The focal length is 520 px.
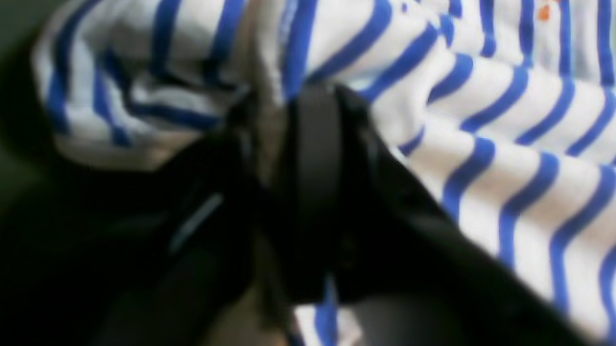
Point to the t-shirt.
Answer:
(525, 147)

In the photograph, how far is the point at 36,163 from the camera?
16.6 centimetres

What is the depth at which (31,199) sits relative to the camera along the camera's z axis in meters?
0.164

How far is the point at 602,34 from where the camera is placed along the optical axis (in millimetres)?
224

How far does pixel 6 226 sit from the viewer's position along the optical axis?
0.160m

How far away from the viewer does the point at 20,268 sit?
0.523ft

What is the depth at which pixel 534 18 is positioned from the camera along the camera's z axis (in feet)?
0.702

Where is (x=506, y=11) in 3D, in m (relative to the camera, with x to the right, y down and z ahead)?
(0.079, -0.065, 0.210)

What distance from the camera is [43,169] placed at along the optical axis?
16.6 cm

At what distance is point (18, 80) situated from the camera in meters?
0.168
